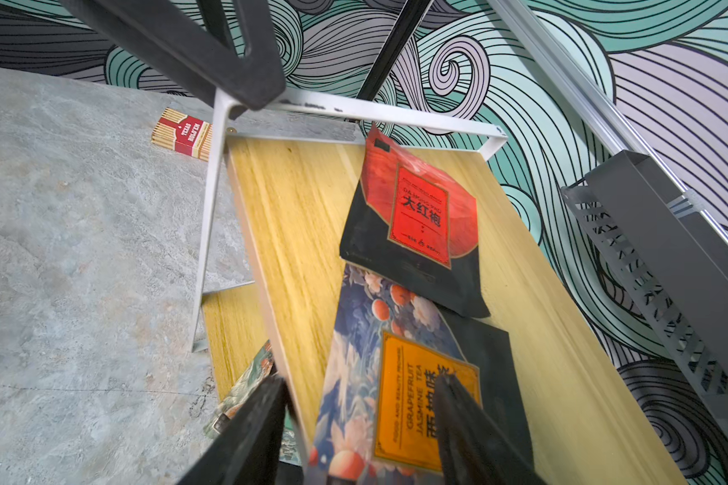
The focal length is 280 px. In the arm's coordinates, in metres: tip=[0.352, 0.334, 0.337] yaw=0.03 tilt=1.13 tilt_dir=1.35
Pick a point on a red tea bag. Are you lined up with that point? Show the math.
Red tea bag: at (419, 215)
Where the gripper would land if lowered vertically: (356, 390)
Offset right in the image ≈ 0.035 m
Offset up in the image ≈ 0.078 m
Image right, in the arm's axes = (cos(yaw), sin(yaw)) = (cos(0.03), sin(0.03)) = (1.000, 0.030)
Image up, in the arm's axes = (-sin(yaw), cos(yaw)) = (-0.030, 1.000)
Move = offset right · image right + offset up · image up = 0.035 · (1.000, 0.030) + 0.078 · (-0.030, 1.000) = (0.033, 0.079) m
Target = tip + move = (0.352, 0.334) + (0.033, 0.079) = (0.385, 0.413) m
Distance to move = √(0.033² + 0.079²) = 0.086 m
Lined up (within 0.02 m)? 0.086 ≥ 0.02, so no
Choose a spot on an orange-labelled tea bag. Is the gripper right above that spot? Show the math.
Orange-labelled tea bag: at (419, 399)
Where the gripper would land if lowered vertically: (356, 390)
Offset right in the image ≈ 0.024 m
Offset up in the image ≈ -0.002 m
Image right, in the arm's axes = (cos(yaw), sin(yaw)) = (cos(0.03), sin(0.03)) = (1.000, 0.030)
Image up, in the arm's axes = (-sin(yaw), cos(yaw)) = (-0.030, 1.000)
Move = offset right · image right + offset up · image up = 0.024 · (1.000, 0.030) + (-0.002) · (-0.030, 1.000) = (0.024, -0.001) m
Target = tip + move = (0.352, 0.334) + (0.024, -0.001) = (0.376, 0.333) m
Distance to move = √(0.024² + (-0.001)²) = 0.024 m
Lined up (within 0.02 m)? 0.024 ≥ 0.02, so no
